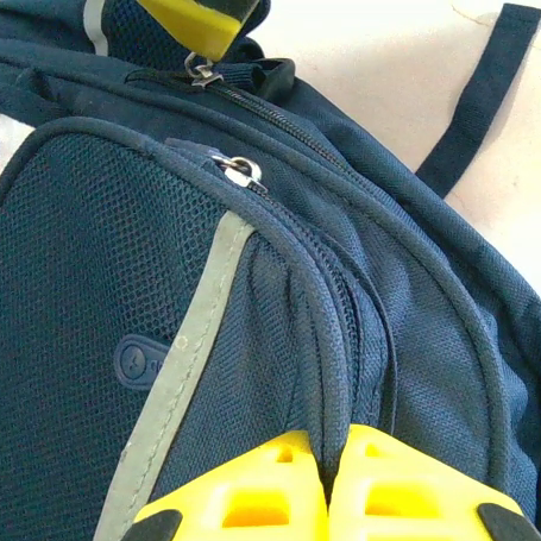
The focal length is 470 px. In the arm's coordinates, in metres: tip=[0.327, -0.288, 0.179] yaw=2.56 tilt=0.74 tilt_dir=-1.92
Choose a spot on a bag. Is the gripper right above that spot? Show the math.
Bag: pixel (175, 237)
Where the gripper would land: (394, 429)
Error right in the picture ≈ -0.040 m
Error up in the picture ≈ 0.052 m
Picture right, in the arm's axes = (cos(yaw), sin(yaw)) = (cos(2.56), sin(2.56)) = (-0.836, 0.549)
Picture up, in the arm's axes = (-sin(yaw), cos(yaw)) = (-0.549, -0.836)
Move = error right * picture right + error up * picture up = -0.040 * (-0.836, 0.549) + 0.052 * (-0.549, -0.836) = (0.005, -0.065) m
Target = tip + move = (0.327, -0.288) + (0.005, -0.065) = (0.332, -0.353) m
Length of the move = sqrt(0.005^2 + (-0.065)^2) = 0.065 m
Lined up (within 0.02 m)? 0.065 >= 0.02, so no
